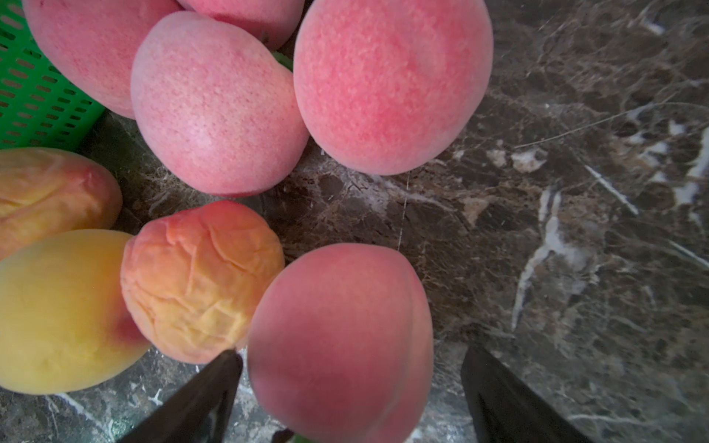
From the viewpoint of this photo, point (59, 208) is 6 inches away.
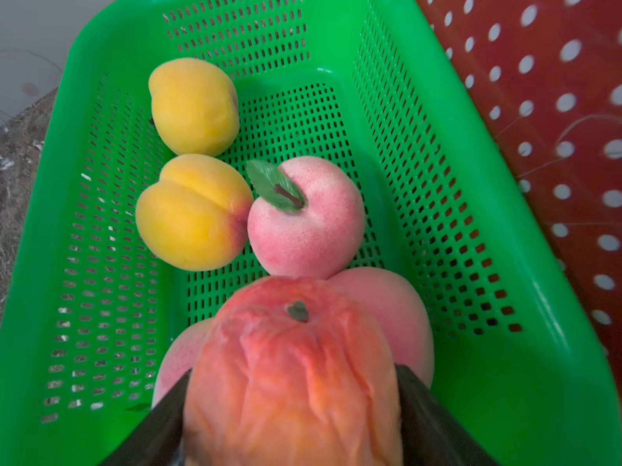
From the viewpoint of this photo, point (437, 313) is 7 inches away.
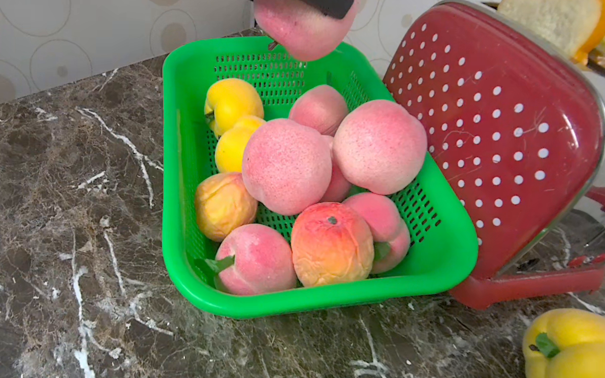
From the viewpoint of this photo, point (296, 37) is 11 inches away.
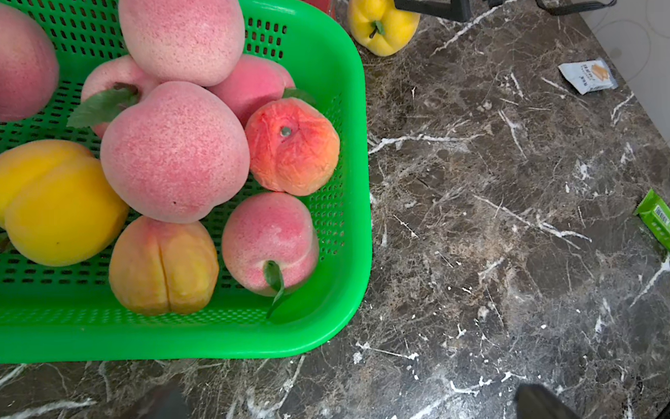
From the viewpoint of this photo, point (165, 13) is 8 inches away.
